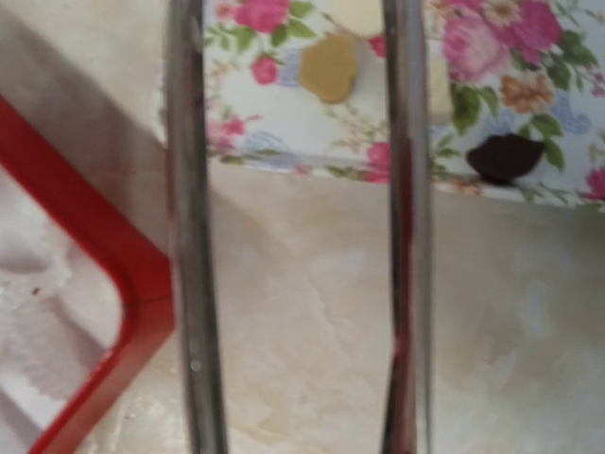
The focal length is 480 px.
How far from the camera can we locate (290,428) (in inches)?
7.84

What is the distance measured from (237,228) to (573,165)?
0.489 feet

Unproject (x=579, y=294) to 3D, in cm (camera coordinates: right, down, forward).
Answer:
(12.4, 2.9, 19.3)

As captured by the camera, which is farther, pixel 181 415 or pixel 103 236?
pixel 181 415

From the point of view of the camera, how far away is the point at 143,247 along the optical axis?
0.625 ft

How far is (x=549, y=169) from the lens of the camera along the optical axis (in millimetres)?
193

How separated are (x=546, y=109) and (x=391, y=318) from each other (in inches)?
4.49

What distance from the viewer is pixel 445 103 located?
18.4 cm

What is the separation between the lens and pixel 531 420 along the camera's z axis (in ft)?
0.63

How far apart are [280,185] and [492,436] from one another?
14.4 centimetres

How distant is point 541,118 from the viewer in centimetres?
19.5

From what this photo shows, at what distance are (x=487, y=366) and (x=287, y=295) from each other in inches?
3.59

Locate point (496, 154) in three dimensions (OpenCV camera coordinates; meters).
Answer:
(0.080, -0.029, 0.184)

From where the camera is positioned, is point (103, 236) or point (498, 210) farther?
point (498, 210)

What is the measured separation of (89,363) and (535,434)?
0.641 feet

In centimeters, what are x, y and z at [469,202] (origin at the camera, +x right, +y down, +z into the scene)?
(7.3, -1.0, 19.9)

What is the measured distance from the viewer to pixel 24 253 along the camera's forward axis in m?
0.19

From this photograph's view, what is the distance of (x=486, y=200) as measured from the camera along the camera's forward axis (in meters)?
0.20

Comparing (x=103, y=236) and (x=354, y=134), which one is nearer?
(x=103, y=236)

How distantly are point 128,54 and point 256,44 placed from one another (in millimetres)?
63

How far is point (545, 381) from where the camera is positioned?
192 mm
